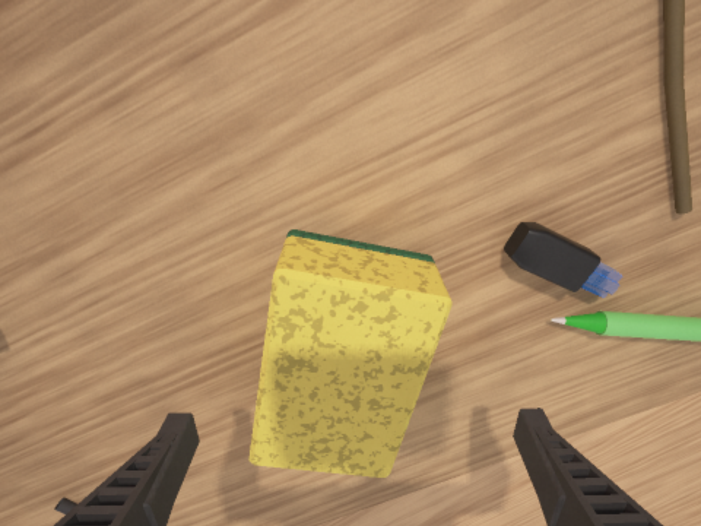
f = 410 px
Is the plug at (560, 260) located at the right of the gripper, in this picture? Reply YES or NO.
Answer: YES.
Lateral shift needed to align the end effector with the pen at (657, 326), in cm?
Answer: Right: 13.1 cm.
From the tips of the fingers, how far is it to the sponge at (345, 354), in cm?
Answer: Around 2.4 cm.
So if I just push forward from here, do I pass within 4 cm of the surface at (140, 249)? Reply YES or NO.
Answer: NO.
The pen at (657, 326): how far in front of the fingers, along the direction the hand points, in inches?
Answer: Around 1.8 in.
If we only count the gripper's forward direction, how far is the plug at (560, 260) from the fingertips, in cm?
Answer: Around 4.2 cm.
